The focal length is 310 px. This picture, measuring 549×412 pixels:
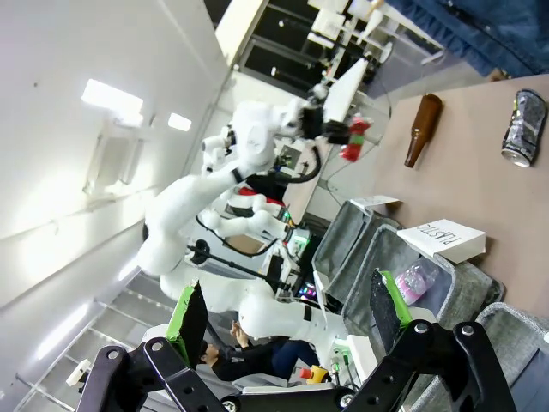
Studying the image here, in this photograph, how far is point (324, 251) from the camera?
952 mm

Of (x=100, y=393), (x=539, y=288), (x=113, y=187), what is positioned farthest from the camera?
(x=113, y=187)

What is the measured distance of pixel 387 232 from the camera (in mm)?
587

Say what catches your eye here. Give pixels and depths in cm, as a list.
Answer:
- dark can [522, 130]: 33.8 cm

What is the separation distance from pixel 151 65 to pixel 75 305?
2.78 metres

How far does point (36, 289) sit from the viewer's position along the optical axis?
2.18 metres

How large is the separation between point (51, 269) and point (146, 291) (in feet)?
7.06

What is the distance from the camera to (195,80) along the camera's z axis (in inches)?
168.10

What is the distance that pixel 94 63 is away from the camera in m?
2.08

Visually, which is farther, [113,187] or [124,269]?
[124,269]

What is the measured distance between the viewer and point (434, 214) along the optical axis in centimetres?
58.2

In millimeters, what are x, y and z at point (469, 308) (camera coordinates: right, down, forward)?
(244, 120, 327)

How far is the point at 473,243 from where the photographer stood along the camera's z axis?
385 millimetres

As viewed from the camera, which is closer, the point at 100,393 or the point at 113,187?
the point at 100,393

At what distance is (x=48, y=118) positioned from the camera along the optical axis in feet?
5.92

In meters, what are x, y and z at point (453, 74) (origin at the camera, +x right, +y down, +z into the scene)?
(1.457, -1.131, 2.098)

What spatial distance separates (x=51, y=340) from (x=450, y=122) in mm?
3621

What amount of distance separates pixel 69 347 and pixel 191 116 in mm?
3727
